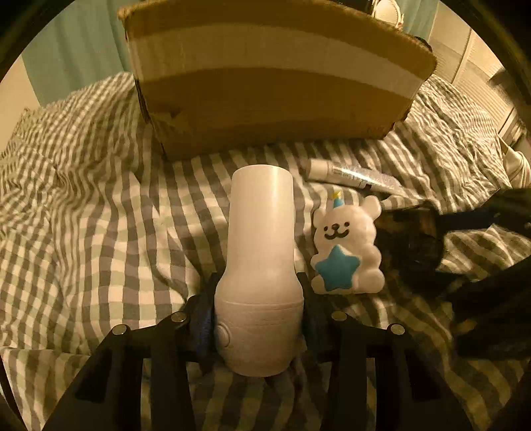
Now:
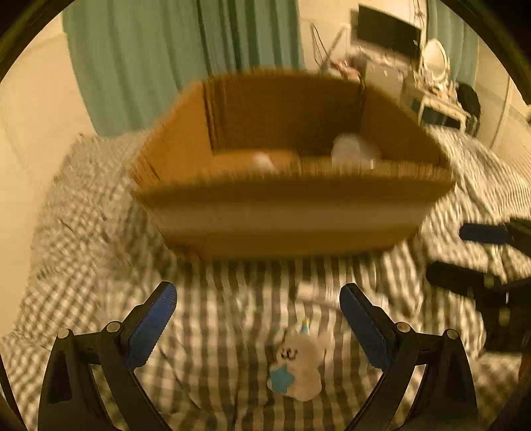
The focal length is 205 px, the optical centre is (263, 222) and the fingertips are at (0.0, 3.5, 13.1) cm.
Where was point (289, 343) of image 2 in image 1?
[330, 219]
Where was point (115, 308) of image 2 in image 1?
[75, 242]
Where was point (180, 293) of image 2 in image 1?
[163, 197]
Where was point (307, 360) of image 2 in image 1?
[362, 233]
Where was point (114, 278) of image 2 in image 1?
[71, 210]
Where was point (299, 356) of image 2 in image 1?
[352, 228]
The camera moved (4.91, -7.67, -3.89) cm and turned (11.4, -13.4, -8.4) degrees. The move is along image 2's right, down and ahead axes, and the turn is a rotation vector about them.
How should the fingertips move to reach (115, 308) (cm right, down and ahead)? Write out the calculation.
Same point in image 1: (75, 242)
Lens distortion: too large to triangulate
Estimated depth ≈ 18.0 cm
Right of the camera ≈ -17.6 cm
Down from the camera ≈ 10.3 cm
From the fingertips = (right, down, depth) - fingertips = (-17.6, 10.3, 18.0) - (0.0, 3.5, 13.1) = (-17.6, 6.8, 4.9) cm
Between the fingers? no
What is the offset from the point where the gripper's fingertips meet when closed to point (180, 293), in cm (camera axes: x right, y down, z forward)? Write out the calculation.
Same point in image 1: (163, 197)
Lens distortion: too large to triangulate
Estimated depth ≈ 20.4 cm
Right of the camera ≈ -9.3 cm
Down from the camera ≈ 8.0 cm
From the fingertips = (right, down, depth) - fingertips = (-9.3, 8.0, 20.4) - (0.0, 3.5, 13.1) = (-9.3, 4.5, 7.3) cm
Between the fingers? no
